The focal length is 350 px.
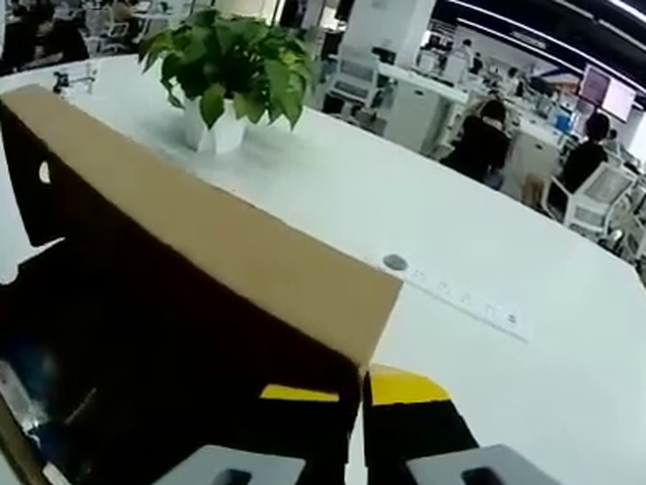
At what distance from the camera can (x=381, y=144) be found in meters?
1.019

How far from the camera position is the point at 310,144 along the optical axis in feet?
2.879

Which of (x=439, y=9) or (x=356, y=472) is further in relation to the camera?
(x=439, y=9)

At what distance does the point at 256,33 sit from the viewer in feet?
1.791

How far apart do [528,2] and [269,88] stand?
5971 mm

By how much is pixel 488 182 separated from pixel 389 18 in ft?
12.350

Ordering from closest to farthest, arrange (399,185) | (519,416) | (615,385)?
(519,416)
(615,385)
(399,185)

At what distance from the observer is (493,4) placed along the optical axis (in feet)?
14.639

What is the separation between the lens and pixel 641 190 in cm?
225.2

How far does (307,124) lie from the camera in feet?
3.294

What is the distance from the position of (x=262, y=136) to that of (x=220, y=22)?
1.195 ft

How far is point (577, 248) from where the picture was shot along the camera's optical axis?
0.774 metres

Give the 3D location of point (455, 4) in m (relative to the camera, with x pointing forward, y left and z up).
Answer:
(4.776, -2.297, 4.211)

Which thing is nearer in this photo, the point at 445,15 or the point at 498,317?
the point at 498,317

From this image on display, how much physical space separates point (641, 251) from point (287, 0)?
6.650 metres

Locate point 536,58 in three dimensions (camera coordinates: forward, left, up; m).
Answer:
(4.699, -3.777, 3.237)

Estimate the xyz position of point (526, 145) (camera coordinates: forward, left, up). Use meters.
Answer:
(2.495, -1.716, 0.795)

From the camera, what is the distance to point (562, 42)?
13.803 ft

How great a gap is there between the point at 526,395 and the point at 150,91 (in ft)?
4.094

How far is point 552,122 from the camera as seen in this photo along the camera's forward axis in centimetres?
443.0

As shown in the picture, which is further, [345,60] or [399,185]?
[345,60]

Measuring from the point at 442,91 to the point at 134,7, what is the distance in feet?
17.589

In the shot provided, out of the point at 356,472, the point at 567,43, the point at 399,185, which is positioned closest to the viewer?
the point at 356,472
